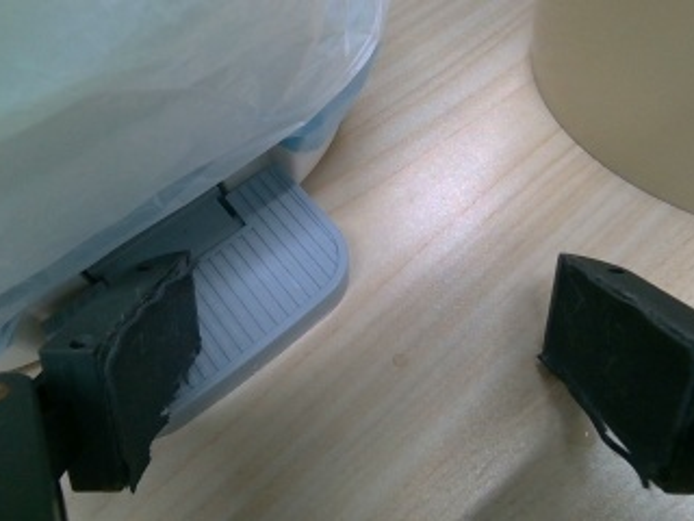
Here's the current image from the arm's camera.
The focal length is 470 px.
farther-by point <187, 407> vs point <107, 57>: 0.043 m
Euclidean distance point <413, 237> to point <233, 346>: 0.058 m
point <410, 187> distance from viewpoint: 0.144 m
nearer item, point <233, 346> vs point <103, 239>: point <103, 239>
